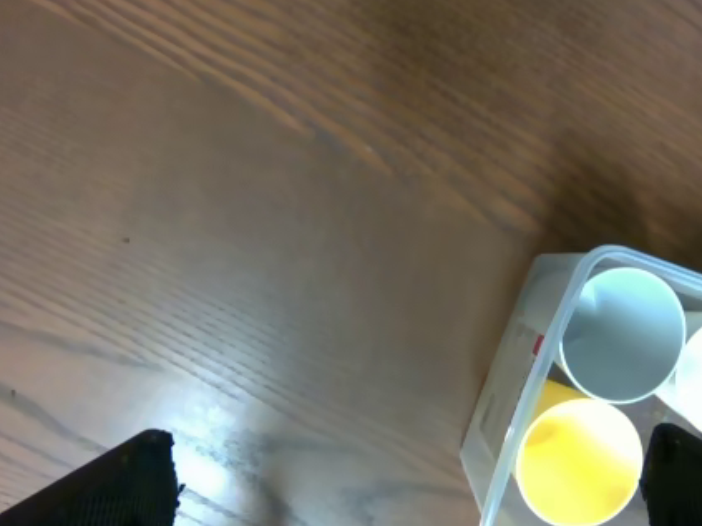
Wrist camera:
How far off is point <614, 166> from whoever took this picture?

Maybe 370 millimetres.

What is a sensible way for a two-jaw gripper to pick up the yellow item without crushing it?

Pinch its rim gently

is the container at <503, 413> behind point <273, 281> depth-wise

no

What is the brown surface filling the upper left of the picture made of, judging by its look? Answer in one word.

Wood

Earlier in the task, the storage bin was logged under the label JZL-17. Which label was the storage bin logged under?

The storage bin was logged under the label JZL-17.

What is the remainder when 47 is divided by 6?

Five

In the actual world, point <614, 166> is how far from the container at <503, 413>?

About 196 millimetres.

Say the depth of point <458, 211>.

Approximately 368 millimetres.

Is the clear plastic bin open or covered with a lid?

Open, with no lid

